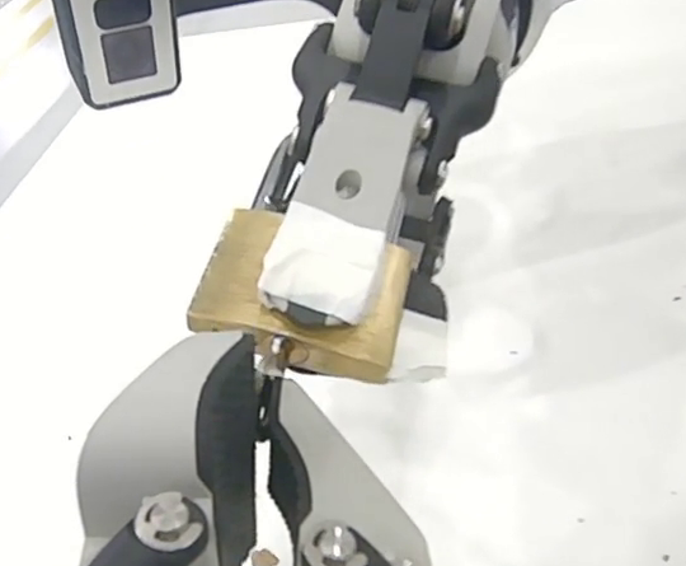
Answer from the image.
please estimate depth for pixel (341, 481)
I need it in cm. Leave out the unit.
9.8

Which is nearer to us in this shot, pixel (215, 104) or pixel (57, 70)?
pixel (215, 104)

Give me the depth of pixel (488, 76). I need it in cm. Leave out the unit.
15.8

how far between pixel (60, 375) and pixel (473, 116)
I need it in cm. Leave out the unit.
33.0

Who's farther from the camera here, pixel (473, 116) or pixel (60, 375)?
pixel (60, 375)

